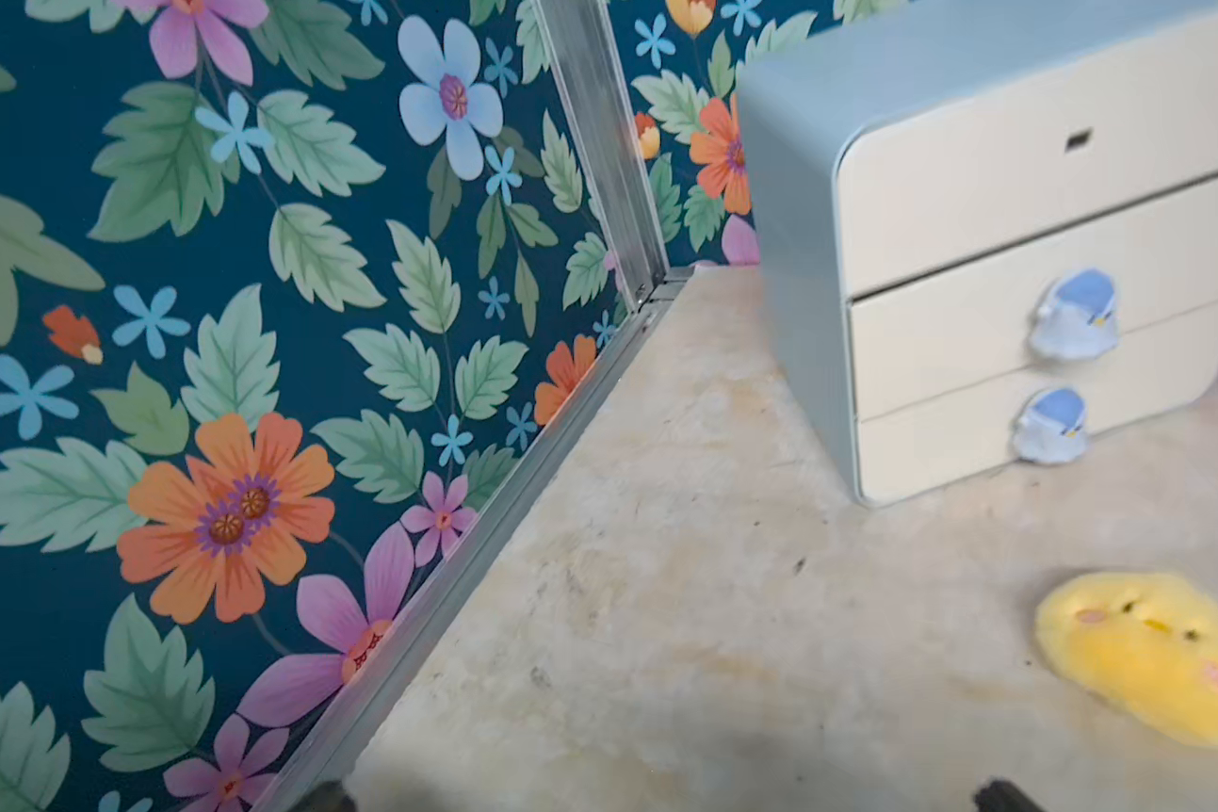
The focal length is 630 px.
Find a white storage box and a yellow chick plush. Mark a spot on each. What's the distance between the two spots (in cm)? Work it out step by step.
White storage box: at (1057, 122), depth: about 21.3 cm
Yellow chick plush: at (1132, 632), depth: about 21.0 cm
Difference across the image: about 16.2 cm
Depth difference = 21.3 - 21.0 = 0.3 cm
Distance = sqrt(difference across the image^2 + depth difference^2) = sqrt(16.2^2 + 0.3^2) = 16.2 cm
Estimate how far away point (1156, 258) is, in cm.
25.2
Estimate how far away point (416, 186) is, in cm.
39.0
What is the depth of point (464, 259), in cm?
42.7
